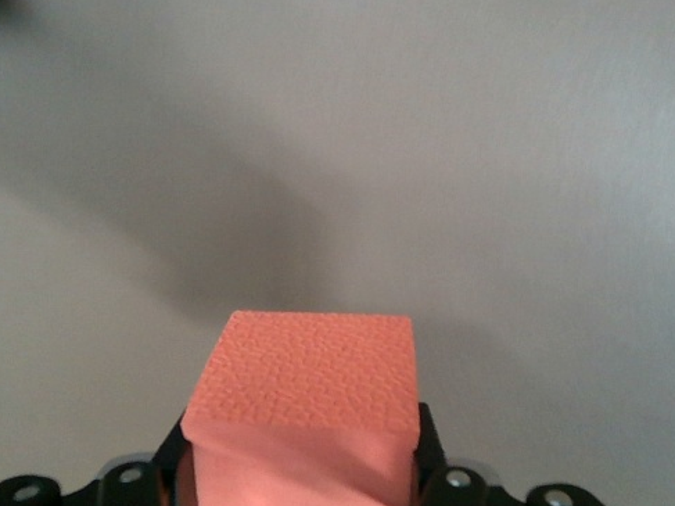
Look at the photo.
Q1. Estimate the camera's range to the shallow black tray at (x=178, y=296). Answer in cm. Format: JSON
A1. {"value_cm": null}

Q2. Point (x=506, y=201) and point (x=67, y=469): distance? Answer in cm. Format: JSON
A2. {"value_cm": 29.6}

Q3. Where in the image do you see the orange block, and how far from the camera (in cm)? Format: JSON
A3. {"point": [305, 424], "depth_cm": 13.3}

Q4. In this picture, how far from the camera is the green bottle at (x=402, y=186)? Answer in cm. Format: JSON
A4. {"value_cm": null}

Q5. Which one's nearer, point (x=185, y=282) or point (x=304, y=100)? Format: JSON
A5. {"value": "point (x=304, y=100)"}

